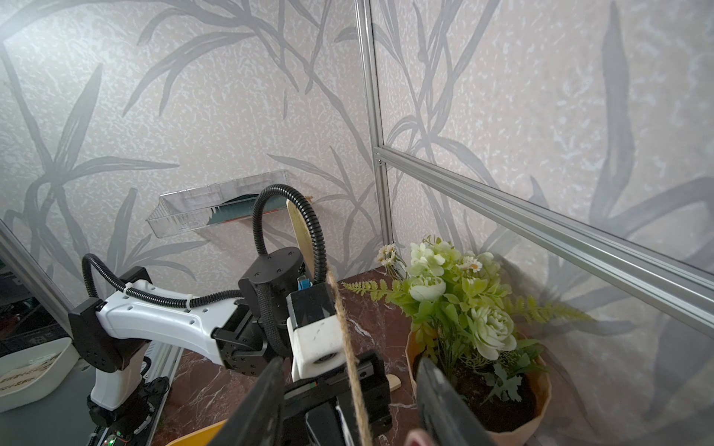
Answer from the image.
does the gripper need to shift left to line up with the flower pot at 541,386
no
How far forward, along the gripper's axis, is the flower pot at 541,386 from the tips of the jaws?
Something like 16.4 centimeters.
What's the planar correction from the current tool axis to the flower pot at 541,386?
Shift 27.4 centimeters right and 26.5 centimeters down.
